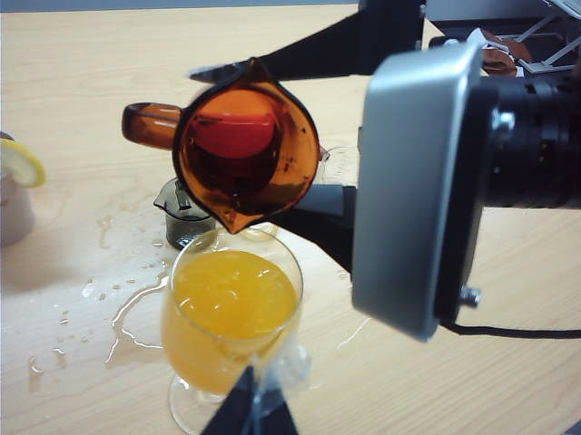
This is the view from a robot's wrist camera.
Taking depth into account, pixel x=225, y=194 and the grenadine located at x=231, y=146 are 2.1 cm apart.
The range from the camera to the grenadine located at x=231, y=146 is 17.0 cm.
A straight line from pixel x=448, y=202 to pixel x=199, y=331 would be 14.4 cm long.
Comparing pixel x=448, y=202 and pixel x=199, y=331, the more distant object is pixel x=199, y=331.
